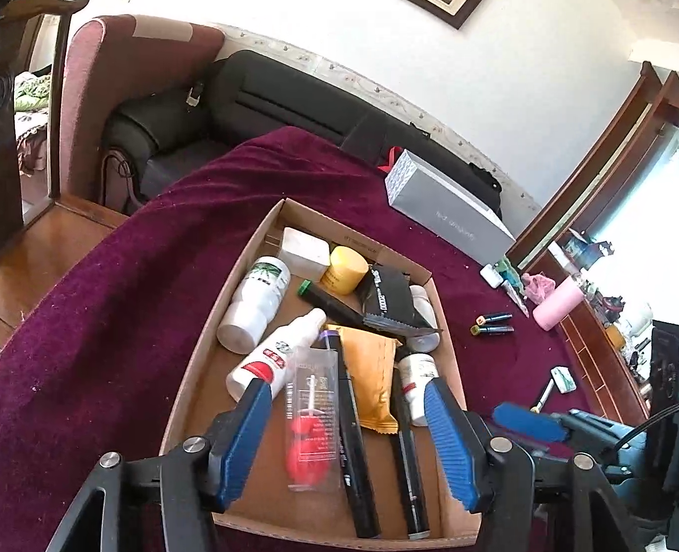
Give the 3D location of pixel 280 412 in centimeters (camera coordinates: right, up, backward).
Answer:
(-3.8, -8.6, -17.7)

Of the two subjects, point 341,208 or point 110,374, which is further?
point 341,208

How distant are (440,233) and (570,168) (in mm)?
1804

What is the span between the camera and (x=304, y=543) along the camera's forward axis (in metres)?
0.119

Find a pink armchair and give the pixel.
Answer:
[110,90]

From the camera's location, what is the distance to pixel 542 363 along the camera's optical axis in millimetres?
472

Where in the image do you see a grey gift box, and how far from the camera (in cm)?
[448, 210], 57.3 cm

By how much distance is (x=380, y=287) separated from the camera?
0.902ft

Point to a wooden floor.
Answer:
(40,249)

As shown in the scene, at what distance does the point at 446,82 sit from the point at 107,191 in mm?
1803

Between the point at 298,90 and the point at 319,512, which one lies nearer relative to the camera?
the point at 319,512

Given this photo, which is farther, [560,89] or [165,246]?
[560,89]

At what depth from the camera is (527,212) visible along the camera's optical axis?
180.7cm

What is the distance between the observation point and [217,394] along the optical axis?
16.7 centimetres

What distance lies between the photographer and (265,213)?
336mm

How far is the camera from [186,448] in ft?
0.222

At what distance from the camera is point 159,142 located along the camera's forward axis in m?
0.950

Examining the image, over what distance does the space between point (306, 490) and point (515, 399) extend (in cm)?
33.0

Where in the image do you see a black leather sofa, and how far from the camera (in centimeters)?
(264, 101), 131.2 centimeters

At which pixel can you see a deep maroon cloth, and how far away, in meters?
(110, 329), 0.151 meters

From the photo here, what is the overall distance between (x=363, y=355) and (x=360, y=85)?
1.703 meters

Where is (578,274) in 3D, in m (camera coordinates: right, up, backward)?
(0.563, 0.020, -0.559)
